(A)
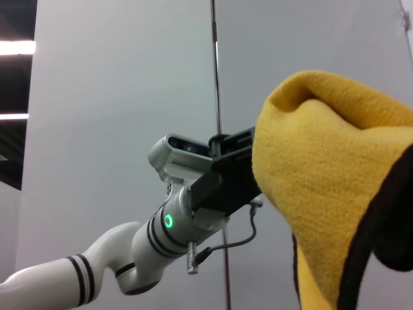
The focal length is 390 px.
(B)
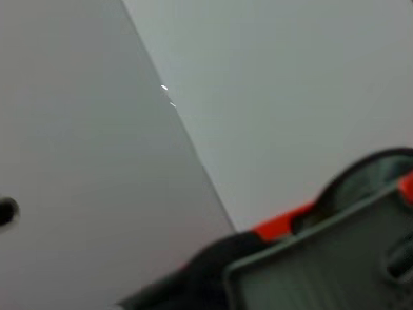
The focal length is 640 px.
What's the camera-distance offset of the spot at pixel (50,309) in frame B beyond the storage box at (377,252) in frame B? Approximately 31.0 cm.
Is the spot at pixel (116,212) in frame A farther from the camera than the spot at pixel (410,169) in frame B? Yes.
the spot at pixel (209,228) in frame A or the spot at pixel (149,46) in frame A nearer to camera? The spot at pixel (209,228) in frame A.
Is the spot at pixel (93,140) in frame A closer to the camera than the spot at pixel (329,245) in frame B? No.
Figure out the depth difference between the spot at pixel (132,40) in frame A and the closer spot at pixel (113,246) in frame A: Approximately 35.0 cm.
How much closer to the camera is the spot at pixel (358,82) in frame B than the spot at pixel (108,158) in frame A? 10.6 cm.
